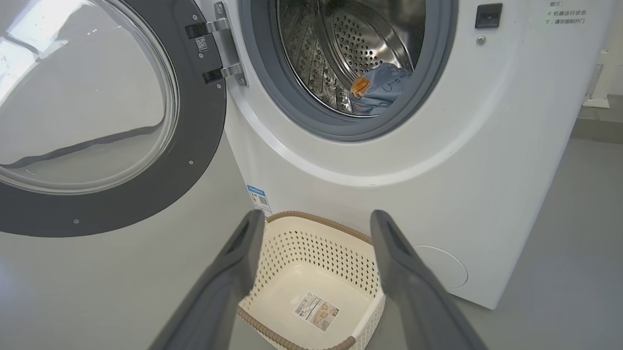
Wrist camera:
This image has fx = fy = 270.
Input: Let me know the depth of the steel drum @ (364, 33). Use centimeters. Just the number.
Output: 60.8
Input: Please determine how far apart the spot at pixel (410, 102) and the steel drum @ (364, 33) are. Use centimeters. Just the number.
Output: 35.6
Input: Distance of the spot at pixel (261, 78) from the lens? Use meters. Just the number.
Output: 0.470
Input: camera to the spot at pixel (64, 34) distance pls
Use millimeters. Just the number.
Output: 311
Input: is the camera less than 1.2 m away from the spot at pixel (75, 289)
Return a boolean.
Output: true
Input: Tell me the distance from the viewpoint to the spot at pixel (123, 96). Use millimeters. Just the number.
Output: 373
